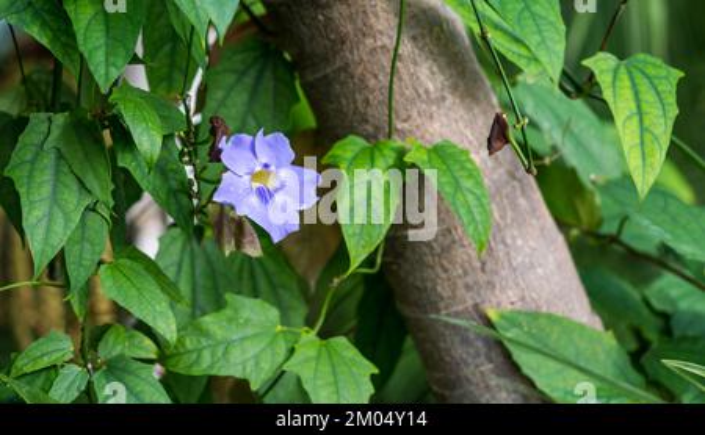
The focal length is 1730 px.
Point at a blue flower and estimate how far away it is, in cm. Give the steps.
Pixel: (265, 182)
Edges: (229, 138), (298, 229)
Size in pixels = sqrt((298 - 229)^2 + (229 - 138)^2) = 114 px
True size ≈ 7.2 cm
Depth = focal length * true size / size in pixels = 1730 * 7.2 / 114 = 109.3 cm
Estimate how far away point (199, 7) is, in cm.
100.4
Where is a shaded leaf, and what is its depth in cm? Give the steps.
Pixel: (46, 190)
Edges: (35, 115), (54, 255)
Size in pixels = sqrt((54 - 35)^2 + (255 - 115)^2) = 141 px
True size ≈ 8.7 cm
Depth = focal length * true size / size in pixels = 1730 * 8.7 / 141 = 106.7 cm
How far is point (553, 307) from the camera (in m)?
1.27
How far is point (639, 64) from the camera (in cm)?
114.7
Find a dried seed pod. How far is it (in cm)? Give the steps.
Pixel: (498, 135)
Edges: (494, 154), (502, 113)
Size in pixels = sqrt((502 - 494)^2 + (154 - 113)^2) = 42 px
True size ≈ 2.7 cm
Depth = focal length * true size / size in pixels = 1730 * 2.7 / 42 = 111.2 cm
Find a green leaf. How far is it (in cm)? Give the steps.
Pixel: (569, 357)
Edges: (488, 315), (657, 399)
Size in pixels = sqrt((657 - 488)^2 + (399 - 315)^2) = 189 px
True size ≈ 13.5 cm
Depth = focal length * true size / size in pixels = 1730 * 13.5 / 189 = 123.6 cm
